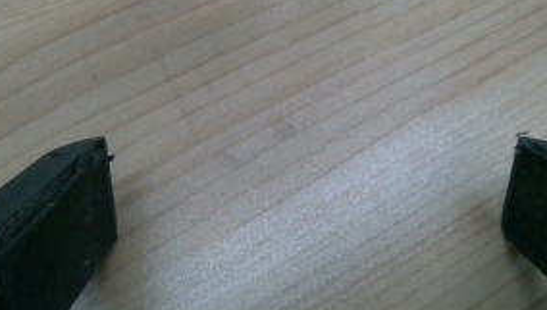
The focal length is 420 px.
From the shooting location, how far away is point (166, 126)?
0.356 ft

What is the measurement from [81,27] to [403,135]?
97mm

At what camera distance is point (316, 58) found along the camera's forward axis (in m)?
0.118

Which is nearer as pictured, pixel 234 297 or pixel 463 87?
pixel 234 297

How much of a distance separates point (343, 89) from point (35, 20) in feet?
0.311

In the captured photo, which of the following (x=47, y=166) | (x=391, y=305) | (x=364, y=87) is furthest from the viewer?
(x=364, y=87)

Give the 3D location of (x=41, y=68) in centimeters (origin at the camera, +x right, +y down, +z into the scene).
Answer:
(-6.6, -2.5, 11.6)

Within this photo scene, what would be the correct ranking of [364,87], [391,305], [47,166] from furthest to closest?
[364,87]
[391,305]
[47,166]

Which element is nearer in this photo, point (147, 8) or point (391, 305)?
point (391, 305)

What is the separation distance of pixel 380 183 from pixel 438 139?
0.066 feet

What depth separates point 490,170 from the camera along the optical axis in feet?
0.343

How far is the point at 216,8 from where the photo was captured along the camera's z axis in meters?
0.125

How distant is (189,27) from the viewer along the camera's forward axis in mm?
122

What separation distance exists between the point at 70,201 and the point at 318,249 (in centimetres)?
5.4

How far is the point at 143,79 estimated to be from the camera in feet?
0.375

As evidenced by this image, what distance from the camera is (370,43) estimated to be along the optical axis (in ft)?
0.394

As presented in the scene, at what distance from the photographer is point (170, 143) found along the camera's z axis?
107 millimetres

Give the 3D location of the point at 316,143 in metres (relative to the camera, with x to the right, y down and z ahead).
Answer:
(0.011, -0.003, 0.107)

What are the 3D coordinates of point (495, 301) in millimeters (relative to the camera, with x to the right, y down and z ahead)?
(48, 31, 92)

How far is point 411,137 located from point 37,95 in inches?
3.97

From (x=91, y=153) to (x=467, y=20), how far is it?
110 mm

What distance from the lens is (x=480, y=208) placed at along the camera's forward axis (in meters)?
0.101

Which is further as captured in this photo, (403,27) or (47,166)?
(403,27)
